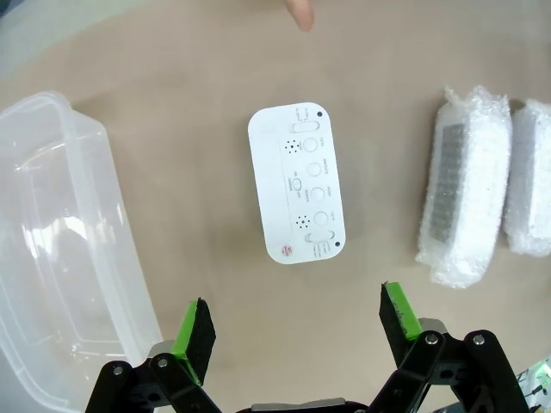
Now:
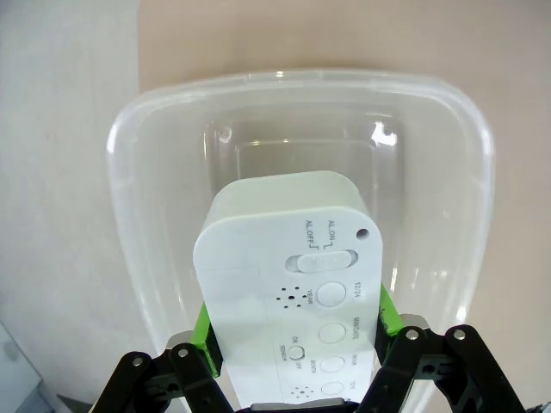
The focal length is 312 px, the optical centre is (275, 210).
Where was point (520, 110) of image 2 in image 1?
[195, 84]
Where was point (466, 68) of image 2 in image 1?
[142, 75]
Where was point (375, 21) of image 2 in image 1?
[86, 72]
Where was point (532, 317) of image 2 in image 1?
[323, 281]
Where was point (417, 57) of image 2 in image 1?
[110, 84]
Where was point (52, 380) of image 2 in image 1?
out of view
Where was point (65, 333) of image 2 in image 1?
out of view
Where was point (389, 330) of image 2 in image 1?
on the gripper
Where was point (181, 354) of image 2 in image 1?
on the gripper
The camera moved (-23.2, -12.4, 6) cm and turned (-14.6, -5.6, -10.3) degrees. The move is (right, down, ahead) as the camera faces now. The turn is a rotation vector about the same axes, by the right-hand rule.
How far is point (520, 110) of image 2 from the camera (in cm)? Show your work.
Same point in image 1: (195, 84)
Lens distortion: too large to triangulate
Depth ≈ 19.6 cm
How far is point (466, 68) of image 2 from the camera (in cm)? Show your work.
Same point in image 1: (142, 75)
Lens distortion: too large to triangulate
Depth ≈ 19.6 cm
